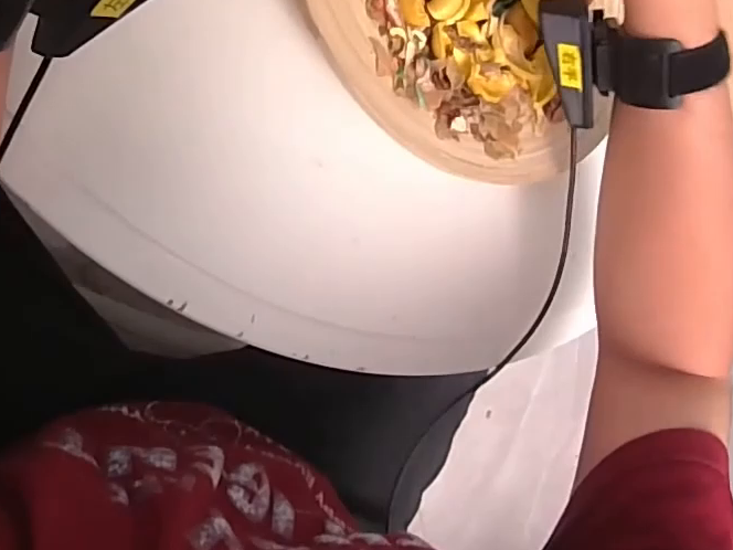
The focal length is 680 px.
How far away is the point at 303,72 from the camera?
350 millimetres

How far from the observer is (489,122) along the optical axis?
1.243 feet

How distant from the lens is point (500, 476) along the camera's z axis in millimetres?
1351

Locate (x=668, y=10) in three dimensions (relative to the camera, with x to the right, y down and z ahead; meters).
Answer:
(0.146, -0.118, 0.280)

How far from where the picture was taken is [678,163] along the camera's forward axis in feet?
1.01

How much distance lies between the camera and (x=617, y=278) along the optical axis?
0.36 m

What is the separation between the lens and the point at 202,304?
331mm

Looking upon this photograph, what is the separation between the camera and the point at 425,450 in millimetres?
647

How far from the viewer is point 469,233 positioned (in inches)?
16.58

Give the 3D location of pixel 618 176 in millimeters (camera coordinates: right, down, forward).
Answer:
(136, -49, 345)

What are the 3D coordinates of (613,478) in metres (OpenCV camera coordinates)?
(0.127, 0.108, 0.323)

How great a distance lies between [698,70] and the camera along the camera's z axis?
284mm
